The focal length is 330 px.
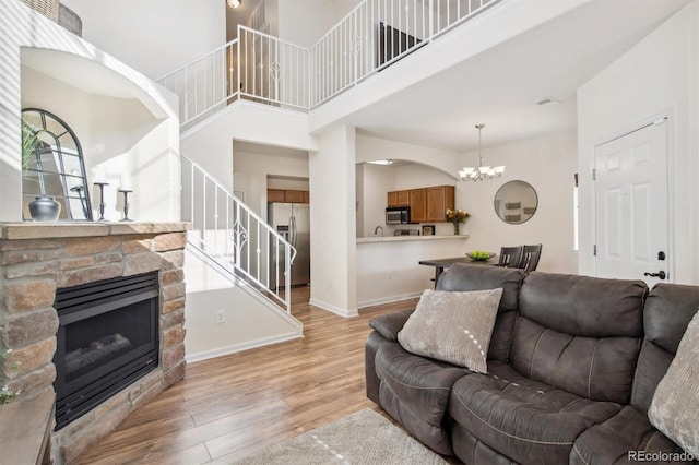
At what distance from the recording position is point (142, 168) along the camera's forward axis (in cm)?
301

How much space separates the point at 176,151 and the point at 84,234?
1341 mm

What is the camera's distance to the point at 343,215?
454 centimetres

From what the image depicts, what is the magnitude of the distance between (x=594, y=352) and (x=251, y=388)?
90.0 inches

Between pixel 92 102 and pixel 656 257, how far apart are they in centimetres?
487

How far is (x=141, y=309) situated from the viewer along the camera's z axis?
2471mm

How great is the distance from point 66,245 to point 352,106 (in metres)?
3.09

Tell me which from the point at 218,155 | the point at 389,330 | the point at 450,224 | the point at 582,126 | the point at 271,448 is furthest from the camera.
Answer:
the point at 450,224

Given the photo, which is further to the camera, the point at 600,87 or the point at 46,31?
the point at 600,87

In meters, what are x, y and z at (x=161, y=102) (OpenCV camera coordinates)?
(-1.57, -1.09, 2.74)

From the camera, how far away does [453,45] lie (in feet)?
9.05

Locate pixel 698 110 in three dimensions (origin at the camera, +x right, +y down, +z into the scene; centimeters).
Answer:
(223, -78, 210)

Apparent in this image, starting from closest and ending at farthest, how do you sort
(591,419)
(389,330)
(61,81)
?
(591,419) < (389,330) < (61,81)

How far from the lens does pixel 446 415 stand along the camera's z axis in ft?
5.55

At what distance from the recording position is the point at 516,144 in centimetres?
562

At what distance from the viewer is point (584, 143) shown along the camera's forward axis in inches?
131

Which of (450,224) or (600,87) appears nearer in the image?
(600,87)

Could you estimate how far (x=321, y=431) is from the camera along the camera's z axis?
2.00 metres

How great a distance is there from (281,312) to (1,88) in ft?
8.84

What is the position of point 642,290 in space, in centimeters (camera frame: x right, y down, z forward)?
(147, 29, 165)

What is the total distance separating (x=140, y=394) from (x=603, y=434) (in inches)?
105

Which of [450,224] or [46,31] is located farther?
[450,224]

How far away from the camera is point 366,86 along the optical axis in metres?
3.71
